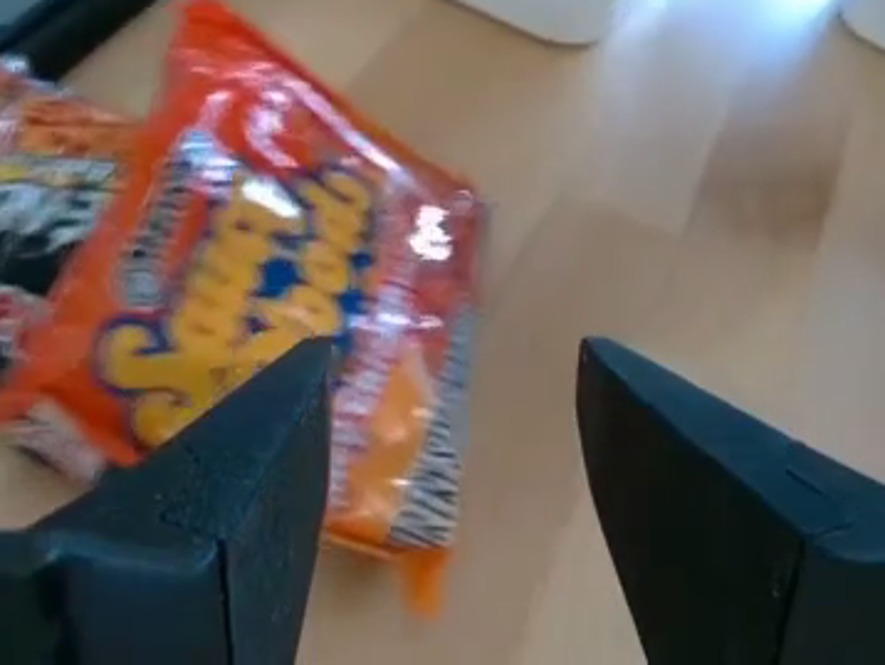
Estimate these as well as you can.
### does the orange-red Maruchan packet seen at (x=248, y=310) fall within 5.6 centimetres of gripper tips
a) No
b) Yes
a) No

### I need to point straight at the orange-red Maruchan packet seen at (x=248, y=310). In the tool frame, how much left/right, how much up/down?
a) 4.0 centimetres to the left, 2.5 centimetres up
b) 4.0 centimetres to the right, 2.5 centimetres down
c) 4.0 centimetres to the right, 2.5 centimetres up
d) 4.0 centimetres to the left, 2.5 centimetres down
d) 4.0 centimetres to the left, 2.5 centimetres down

